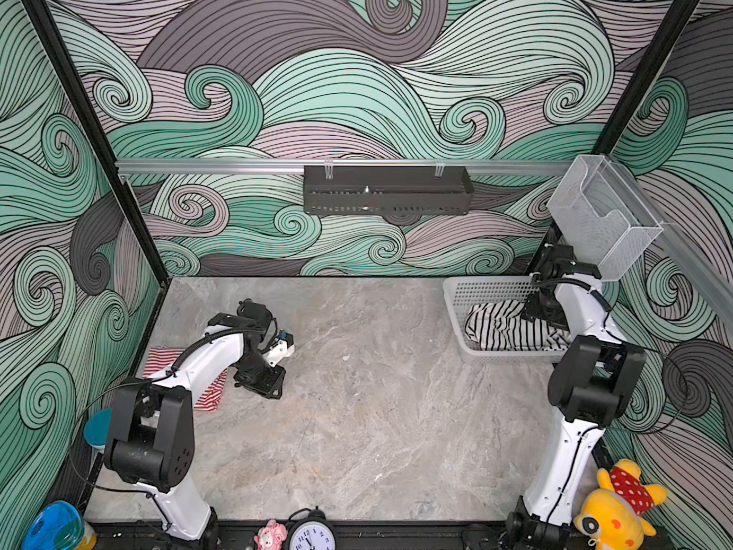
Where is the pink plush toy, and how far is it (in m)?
(270, 546), 0.722 m
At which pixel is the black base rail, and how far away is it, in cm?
(404, 548), 76.0 cm
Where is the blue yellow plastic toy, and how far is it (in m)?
(57, 530), 0.687 m
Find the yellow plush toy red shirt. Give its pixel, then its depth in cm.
(612, 516), 72.4 cm
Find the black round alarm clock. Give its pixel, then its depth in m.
(312, 539), 0.743 m
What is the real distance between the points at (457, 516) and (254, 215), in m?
0.908
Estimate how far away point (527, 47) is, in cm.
78.7
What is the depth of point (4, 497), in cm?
66.9
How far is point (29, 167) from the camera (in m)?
0.725
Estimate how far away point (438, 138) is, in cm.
93.0
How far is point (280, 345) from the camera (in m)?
0.849
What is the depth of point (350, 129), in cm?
91.2
